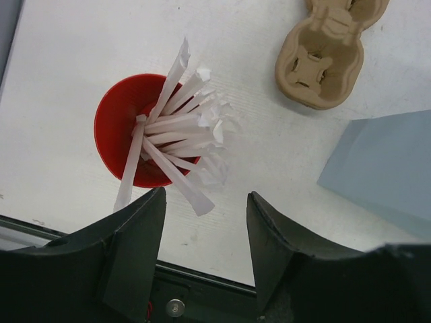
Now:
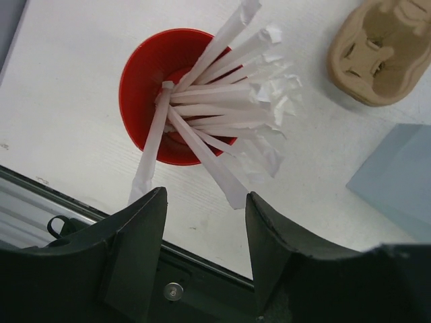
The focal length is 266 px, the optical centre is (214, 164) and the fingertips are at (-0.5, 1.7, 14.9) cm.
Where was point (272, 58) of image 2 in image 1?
[207, 92]
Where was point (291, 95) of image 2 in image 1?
[228, 117]
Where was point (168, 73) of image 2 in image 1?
[140, 107]
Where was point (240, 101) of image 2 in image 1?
[194, 127]
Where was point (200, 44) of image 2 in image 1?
[159, 83]
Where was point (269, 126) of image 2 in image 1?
[214, 144]
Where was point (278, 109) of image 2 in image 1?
[216, 130]
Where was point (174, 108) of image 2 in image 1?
[147, 138]
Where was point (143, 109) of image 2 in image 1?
[120, 143]
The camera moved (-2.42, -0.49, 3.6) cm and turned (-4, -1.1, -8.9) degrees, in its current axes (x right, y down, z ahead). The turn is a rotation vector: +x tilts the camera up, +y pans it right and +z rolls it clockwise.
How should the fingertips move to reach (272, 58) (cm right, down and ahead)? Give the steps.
Match in image 1: (207, 92)
Lens distortion: small
With the camera's turn undone = (207, 92) rotated by (4, 1.1, 8.9) degrees = (225, 72)
Disparity in x = 225 - 272 = -47 px
Pixels from centre = 225 - 214 = 11 px
Depth = (focal length * move right - pixels from centre * move ahead) / disparity = (266 * (-2.42) - 11 * 3.6) / (-47) = (-643.72 - 39.6) / (-47) = -683.32 / (-47) = 14.5 cm
Right of the camera = (x - centre x) * depth / focal length = (272 - 214) * 14.5 / 266 = 3.2 cm
Down from the camera = (y - centre y) * depth / focal length = (58 - 164) * 14.5 / 266 = -5.8 cm
Offset = (right, down, depth) - fingertips = (3.2, -5.8, 14.5) - (-0.5, 1.7, 14.9) = (3.7, -7.5, -0.4) cm
Would closing now pinch that exact spot? no
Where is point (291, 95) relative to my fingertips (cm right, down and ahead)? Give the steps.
Match in image 1: (228, 117)
Lens distortion: small
With the camera's turn undone = (228, 117) rotated by (4, 1.1, 8.9) degrees = (242, 101)
Disparity in x = 242 - 291 = -49 px
Pixels from centre = 242 - 214 = 28 px
Depth = (focal length * move right - pixels from centre * move ahead) / disparity = (266 * (-2.42) - 28 * 3.6) / (-49) = (-643.72 - 100.8) / (-49) = -744.52 / (-49) = 15.2 cm
Right of the camera = (x - centre x) * depth / focal length = (291 - 214) * 15.2 / 266 = 4.4 cm
Down from the camera = (y - centre y) * depth / focal length = (95 - 164) * 15.2 / 266 = -3.9 cm
Offset = (right, down, depth) - fingertips = (4.4, -3.9, 15.2) - (-0.5, 1.7, 14.9) = (4.9, -5.6, 0.3) cm
Would closing now pinch that exact spot? no
